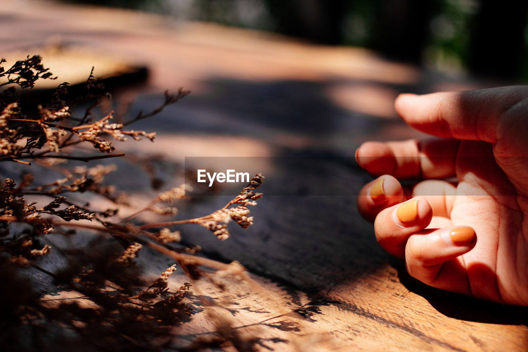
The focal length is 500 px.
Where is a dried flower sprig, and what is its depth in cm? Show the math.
Position in the image: (225, 212)
Edge pixels: (140, 228), (261, 197)
Apparent size = √((261 − 140)² + (228 − 197)²) = 125 px
True size ≈ 7.0 cm
Depth = focal length × true size / apparent size = 500 × 7.0 / 125 = 28.0 cm
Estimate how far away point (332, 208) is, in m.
0.402
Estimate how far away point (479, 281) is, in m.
0.291
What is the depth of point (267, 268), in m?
0.325
